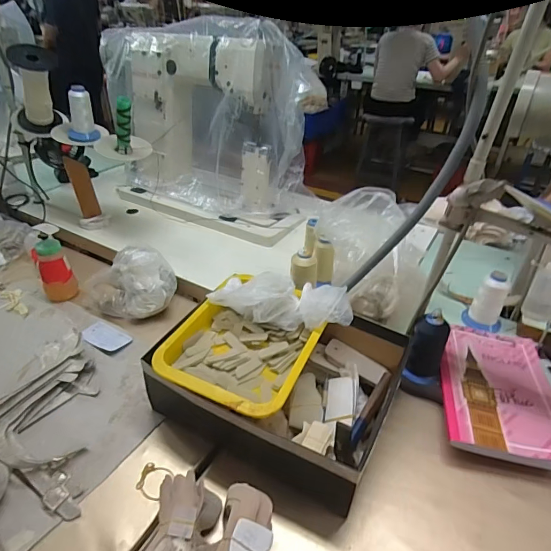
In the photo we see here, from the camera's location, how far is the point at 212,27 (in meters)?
0.95

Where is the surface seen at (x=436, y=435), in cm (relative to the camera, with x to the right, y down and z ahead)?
(23.7, 23.5, 58.3)

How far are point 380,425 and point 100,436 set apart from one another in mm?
416

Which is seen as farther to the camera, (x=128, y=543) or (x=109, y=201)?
(x=109, y=201)

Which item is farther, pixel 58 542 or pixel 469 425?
pixel 469 425

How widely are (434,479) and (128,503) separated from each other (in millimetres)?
402

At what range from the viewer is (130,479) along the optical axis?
52.8 centimetres

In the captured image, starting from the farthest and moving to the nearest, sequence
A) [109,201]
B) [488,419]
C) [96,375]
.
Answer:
1. [109,201]
2. [96,375]
3. [488,419]

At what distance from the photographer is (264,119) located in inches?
38.52

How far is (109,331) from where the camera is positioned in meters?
0.74

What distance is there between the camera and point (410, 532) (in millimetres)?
483

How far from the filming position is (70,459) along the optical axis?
54.4cm

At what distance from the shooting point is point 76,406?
616 mm

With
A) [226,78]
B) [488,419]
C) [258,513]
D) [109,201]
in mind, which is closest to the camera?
[258,513]

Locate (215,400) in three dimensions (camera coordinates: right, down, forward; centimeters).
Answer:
(-7.6, 15.9, 50.3)

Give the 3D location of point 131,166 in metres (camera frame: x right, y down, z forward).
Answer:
(-0.421, -0.320, 1.157)

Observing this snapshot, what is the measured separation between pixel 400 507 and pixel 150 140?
1.02m

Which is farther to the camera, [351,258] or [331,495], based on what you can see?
[351,258]

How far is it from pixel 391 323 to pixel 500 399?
0.19 meters

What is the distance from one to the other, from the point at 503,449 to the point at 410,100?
2515mm

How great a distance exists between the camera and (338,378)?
2.030ft

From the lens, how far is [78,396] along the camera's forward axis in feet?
2.07

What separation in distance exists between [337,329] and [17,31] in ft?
4.57
